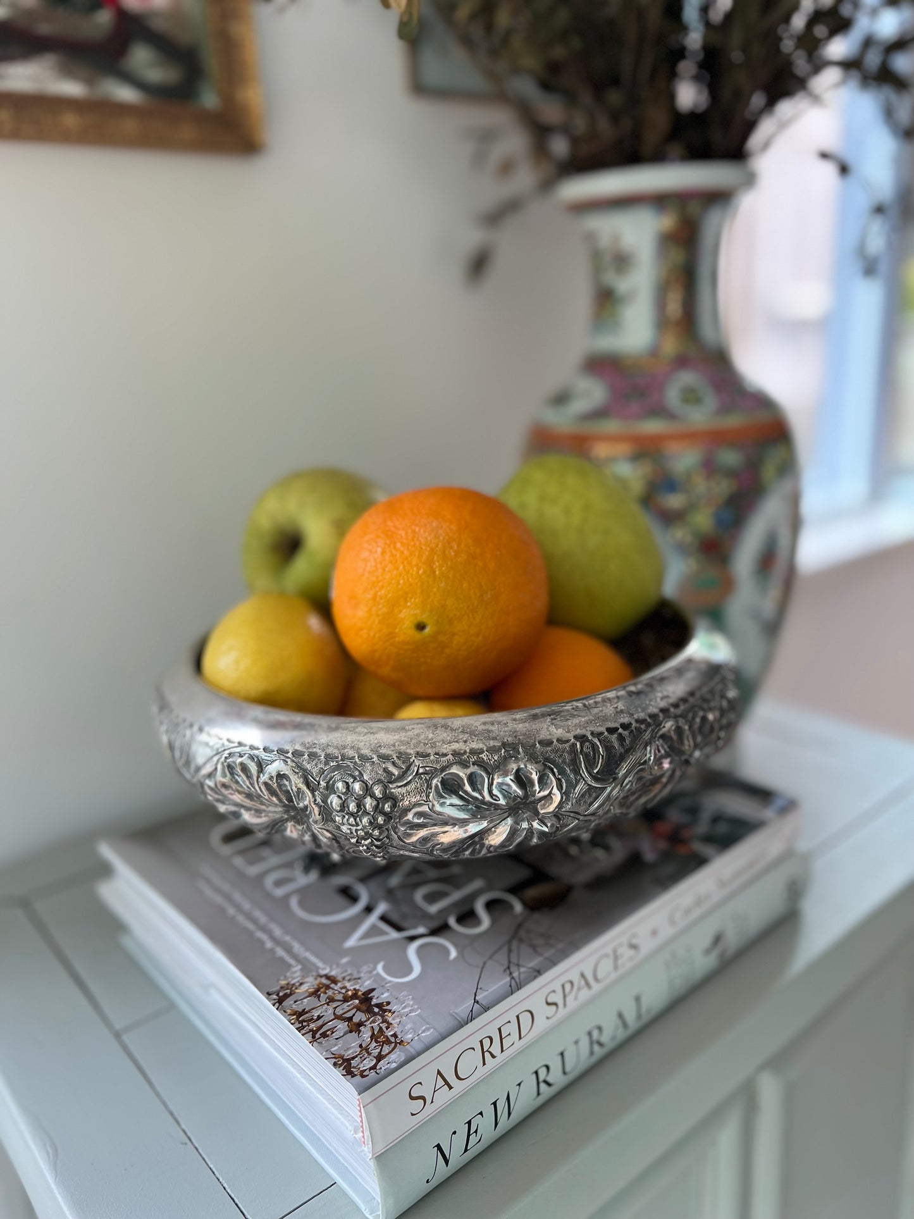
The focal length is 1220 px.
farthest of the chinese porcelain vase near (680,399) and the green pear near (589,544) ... the chinese porcelain vase
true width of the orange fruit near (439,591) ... 80 mm
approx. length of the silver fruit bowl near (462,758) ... 198 mm
